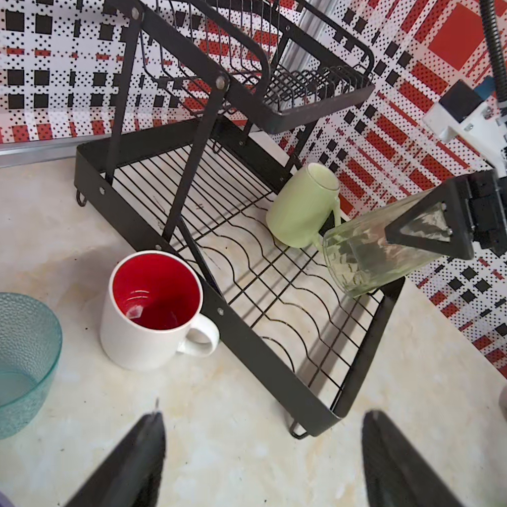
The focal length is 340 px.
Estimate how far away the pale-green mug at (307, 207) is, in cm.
48.4
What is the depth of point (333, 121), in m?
0.747
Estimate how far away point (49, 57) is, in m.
0.445
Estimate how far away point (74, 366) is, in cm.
31.8
